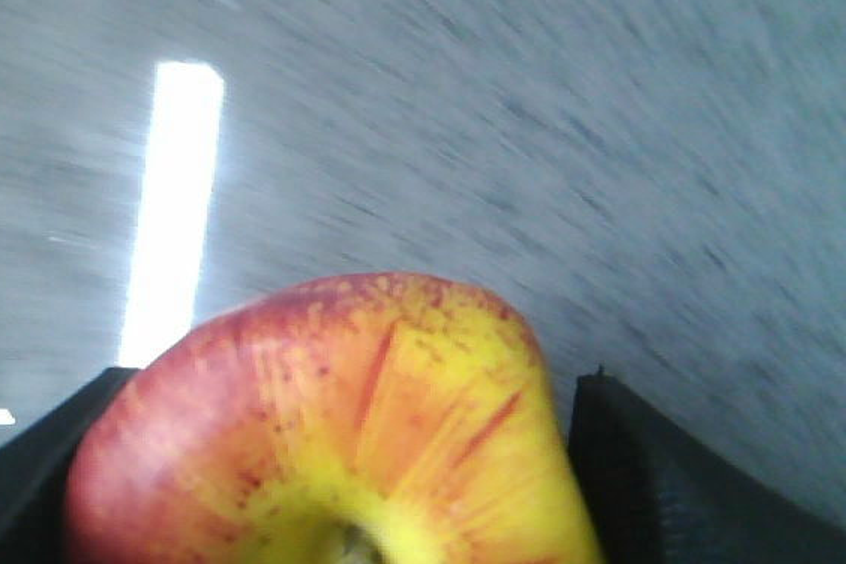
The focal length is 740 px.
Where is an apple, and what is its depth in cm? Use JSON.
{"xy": [344, 452], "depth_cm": 8.0}
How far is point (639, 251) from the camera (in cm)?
17.5
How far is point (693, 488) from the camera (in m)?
0.077
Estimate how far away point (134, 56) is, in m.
0.210
